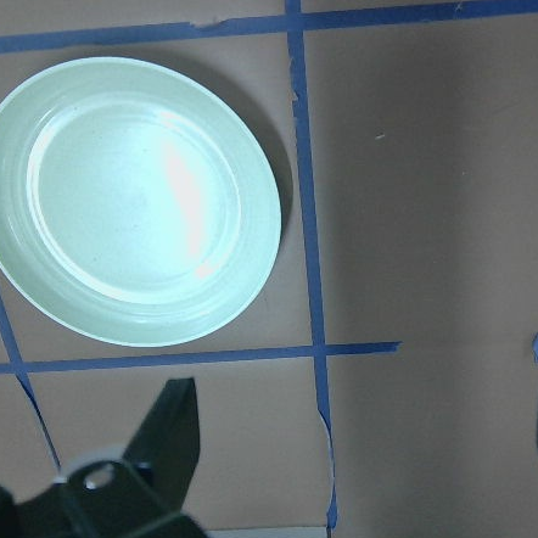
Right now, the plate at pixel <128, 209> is 11 inches from the gripper tips.
